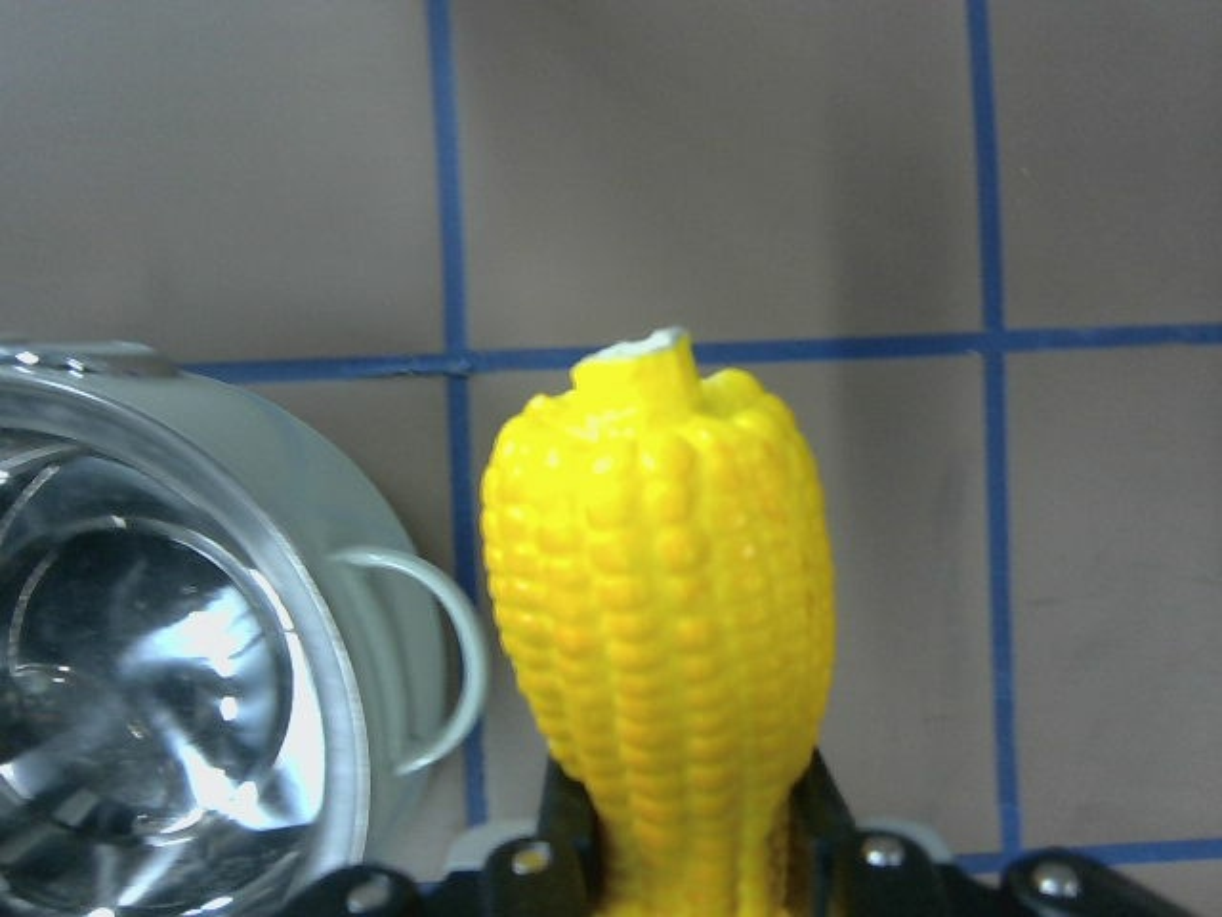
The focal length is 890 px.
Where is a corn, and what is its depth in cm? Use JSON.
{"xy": [659, 558], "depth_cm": 12.2}
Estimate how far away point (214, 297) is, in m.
0.39
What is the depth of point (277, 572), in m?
0.26
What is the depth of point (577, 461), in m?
0.12
